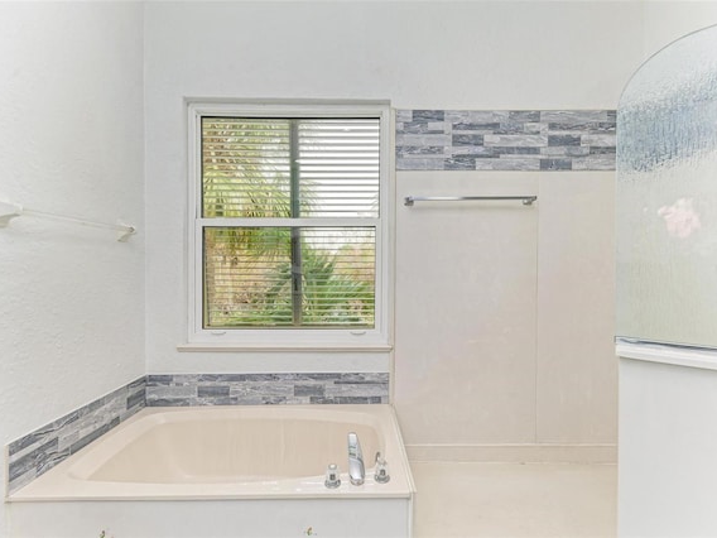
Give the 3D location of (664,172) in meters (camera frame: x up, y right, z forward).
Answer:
(0.29, 0.91, 1.33)

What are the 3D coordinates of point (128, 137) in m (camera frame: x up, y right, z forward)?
(0.57, -1.00, 1.93)

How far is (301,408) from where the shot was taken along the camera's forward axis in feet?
6.83

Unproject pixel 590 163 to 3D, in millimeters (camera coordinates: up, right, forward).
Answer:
(504, 1108, 2146)

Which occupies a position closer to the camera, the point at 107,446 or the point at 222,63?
the point at 107,446

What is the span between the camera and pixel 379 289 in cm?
221

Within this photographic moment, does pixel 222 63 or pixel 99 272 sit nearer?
pixel 99 272

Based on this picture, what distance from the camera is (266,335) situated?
219 cm

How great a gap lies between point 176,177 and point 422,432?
5.52ft

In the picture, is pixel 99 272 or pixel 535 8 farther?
pixel 535 8

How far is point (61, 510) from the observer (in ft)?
4.20

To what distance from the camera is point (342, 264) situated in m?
2.22

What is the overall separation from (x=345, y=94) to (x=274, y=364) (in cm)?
132

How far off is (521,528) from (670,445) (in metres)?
0.62

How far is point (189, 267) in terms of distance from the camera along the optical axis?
2162 mm

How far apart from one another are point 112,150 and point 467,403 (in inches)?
75.2

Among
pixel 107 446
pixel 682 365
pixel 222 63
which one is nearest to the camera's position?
pixel 682 365

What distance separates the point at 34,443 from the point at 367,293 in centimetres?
141

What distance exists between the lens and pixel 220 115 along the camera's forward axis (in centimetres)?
219

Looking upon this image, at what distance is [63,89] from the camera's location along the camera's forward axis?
1.48m

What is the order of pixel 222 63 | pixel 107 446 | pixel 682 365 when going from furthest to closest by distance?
pixel 222 63
pixel 107 446
pixel 682 365

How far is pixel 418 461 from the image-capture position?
2.12 m

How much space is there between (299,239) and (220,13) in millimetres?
1108
